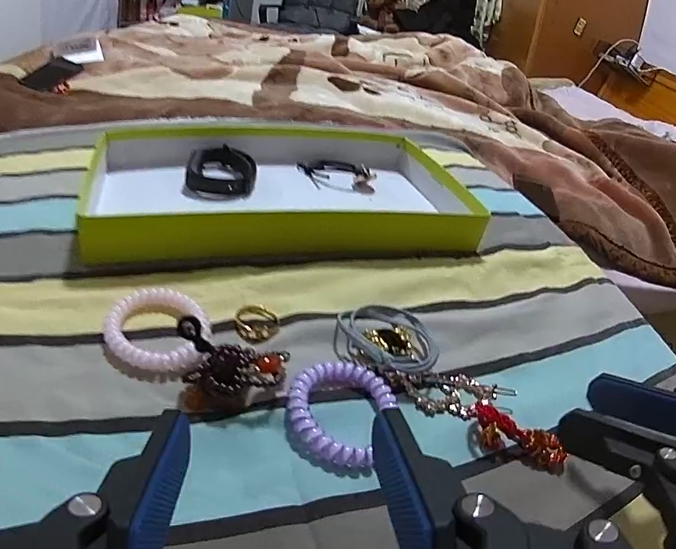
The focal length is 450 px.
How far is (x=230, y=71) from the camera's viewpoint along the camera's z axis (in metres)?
0.870

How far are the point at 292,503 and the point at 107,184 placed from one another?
27.9cm

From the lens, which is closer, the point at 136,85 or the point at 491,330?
the point at 491,330

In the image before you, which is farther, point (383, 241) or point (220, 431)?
point (383, 241)

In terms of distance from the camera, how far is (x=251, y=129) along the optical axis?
14.45 inches

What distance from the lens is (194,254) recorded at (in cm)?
24.9

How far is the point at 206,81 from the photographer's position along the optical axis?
815 millimetres

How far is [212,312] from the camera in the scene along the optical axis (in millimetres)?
220

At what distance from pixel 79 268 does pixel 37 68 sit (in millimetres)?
785

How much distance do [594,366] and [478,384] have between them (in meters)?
0.099

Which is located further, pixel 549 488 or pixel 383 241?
pixel 383 241

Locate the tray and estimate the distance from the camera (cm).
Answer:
(278, 235), 26.1 cm

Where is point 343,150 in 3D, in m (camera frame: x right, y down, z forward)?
(0.007, -0.115, 0.403)

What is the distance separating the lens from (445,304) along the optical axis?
26.8 cm

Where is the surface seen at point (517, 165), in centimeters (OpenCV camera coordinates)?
(34.3, -20.8, 78.0)

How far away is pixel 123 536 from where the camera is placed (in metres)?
0.062

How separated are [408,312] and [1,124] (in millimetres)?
705

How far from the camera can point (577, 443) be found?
0.145 metres
